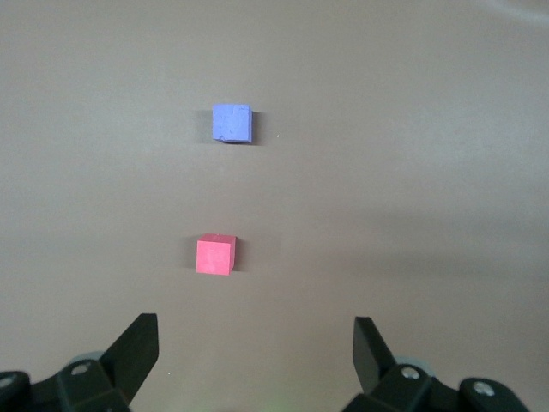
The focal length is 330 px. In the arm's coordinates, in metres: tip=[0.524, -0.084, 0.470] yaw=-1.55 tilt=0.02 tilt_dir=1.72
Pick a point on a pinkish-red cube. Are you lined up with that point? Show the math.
Pinkish-red cube: pixel (215, 254)
Where the gripper would land: (277, 219)
Error right in the picture ~ -0.109 m
Error up in the picture ~ -0.053 m
Picture right, in the arm's axes = (cos(yaw), sin(yaw)) = (cos(-1.55), sin(-1.55)) = (0.021, -1.000)
Picture up, in the arm's axes = (-sin(yaw), cos(yaw)) = (1.000, 0.021)
Move = error right * picture right + error up * picture up = -0.109 * (0.021, -1.000) + (-0.053) * (1.000, 0.021) = (-0.055, 0.108) m
Target = tip + move = (0.524, -0.084) + (-0.055, 0.108) = (0.469, 0.024) m
Length of the move = sqrt((-0.055)**2 + 0.108**2) = 0.121 m
Lined up (within 0.02 m)? 0.121 >= 0.02, so no
